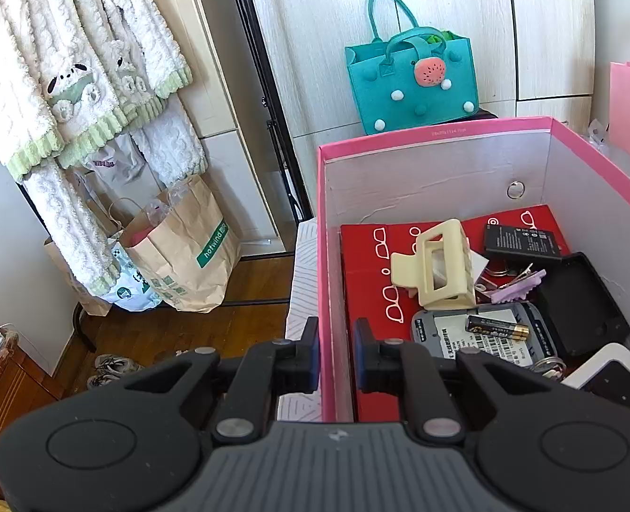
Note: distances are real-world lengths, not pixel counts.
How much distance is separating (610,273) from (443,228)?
14.5cm

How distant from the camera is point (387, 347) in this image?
0.318ft

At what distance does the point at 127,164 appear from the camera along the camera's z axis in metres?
1.118

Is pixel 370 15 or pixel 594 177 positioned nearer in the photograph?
pixel 594 177

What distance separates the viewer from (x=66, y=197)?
2.081ft

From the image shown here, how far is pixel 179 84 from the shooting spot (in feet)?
2.684

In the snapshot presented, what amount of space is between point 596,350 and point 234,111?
3.699 feet

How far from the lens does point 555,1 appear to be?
2.182 ft

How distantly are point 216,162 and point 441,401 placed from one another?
4.040 feet

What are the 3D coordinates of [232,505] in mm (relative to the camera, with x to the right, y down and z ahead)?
(-13, 38, 42)

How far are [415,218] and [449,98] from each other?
608mm

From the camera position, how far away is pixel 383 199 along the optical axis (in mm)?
294

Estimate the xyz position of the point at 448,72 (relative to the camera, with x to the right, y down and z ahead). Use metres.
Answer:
(0.310, -0.431, 0.702)

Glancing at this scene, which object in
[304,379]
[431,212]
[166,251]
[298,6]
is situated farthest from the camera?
[166,251]

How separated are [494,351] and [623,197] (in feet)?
0.466

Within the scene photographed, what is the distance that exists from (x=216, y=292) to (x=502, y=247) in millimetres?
939

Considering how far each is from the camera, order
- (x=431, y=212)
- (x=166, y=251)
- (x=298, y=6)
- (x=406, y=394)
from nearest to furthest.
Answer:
(x=406, y=394) → (x=431, y=212) → (x=298, y=6) → (x=166, y=251)

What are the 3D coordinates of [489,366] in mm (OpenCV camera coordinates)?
(43, 28, 77)

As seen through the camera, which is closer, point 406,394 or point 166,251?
point 406,394

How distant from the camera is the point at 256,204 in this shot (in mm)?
1303

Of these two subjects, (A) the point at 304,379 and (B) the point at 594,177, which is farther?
(B) the point at 594,177

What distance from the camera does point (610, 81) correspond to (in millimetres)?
655

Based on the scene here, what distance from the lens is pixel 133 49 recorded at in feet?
2.447
